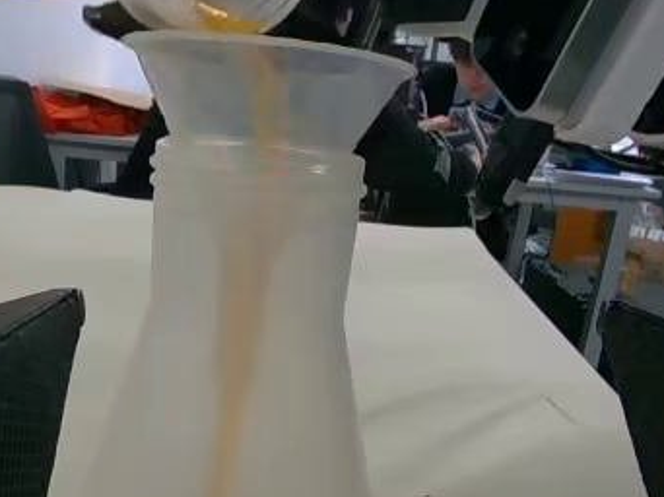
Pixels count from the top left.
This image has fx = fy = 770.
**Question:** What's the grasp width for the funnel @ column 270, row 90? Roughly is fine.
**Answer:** approx. 18 millimeters

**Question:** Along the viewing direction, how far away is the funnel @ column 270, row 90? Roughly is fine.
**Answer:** approx. 130 millimeters

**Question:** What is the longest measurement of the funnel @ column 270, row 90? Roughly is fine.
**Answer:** approx. 44 millimeters

